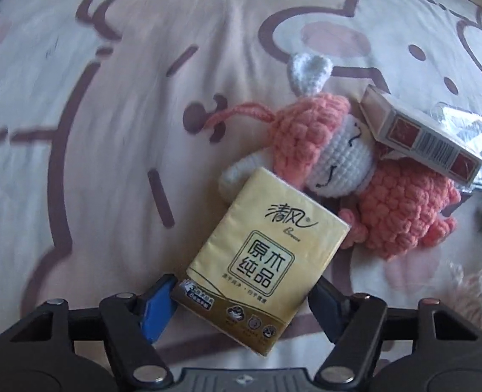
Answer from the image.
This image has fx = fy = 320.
Now find how far the spot at (379, 129) is from the spot at (28, 122). [cm] No need to be exact.

Approx. 22 cm.

Estimate, in the real 3D scene, the distance from the pink crochet doll at (351, 174) to the bedsheet at (74, 109). [cm] No need to be exact.

Approx. 18 cm.

In terms of depth, which comes first from the camera: the tissue pack at (265, 263) or the spot at (28, 122)?

The tissue pack at (265, 263).

Tell me the distance between the camera and the pink crochet doll at (351, 174). [cm] No need to be exact.

Approx. 15 cm.

Camera-to-bedsheet at (74, 109) range? [cm] No need to be exact.

Approx. 19 cm.

